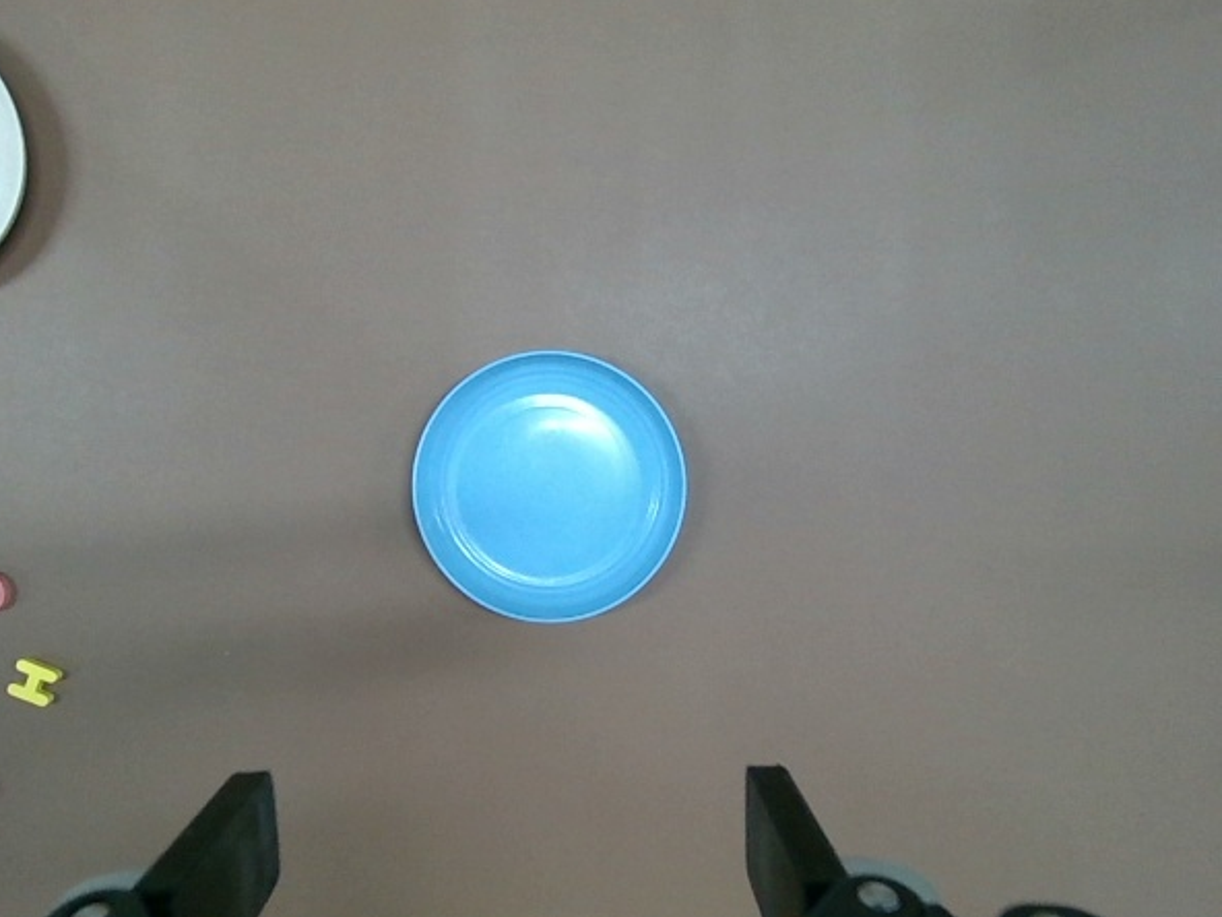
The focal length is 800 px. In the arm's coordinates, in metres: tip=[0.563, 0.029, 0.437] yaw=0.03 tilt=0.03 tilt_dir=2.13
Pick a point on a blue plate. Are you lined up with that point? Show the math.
Blue plate: pixel (548, 488)
Spot straight below the gripper: (554, 514)
Offset right in the image ≈ -0.004 m
Offset up in the image ≈ 0.019 m
Image right, in the arm's axes = (cos(yaw), sin(yaw)) = (cos(0.03), sin(0.03)) = (1.000, 0.030)
Image up, in the arm's axes = (-sin(yaw), cos(yaw)) = (-0.030, 1.000)
Move = offset right · image right + offset up · image up = -0.004 · (1.000, 0.030) + 0.019 · (-0.030, 1.000) = (-0.005, 0.019) m
New position = tip + move = (0.563, 0.029) + (-0.005, 0.019) = (0.558, 0.048) m
Distance to move = √((-0.005)² + 0.019²) = 0.01965 m
Lined up (within 0.02 m)? 0.01965 < 0.02, so yes
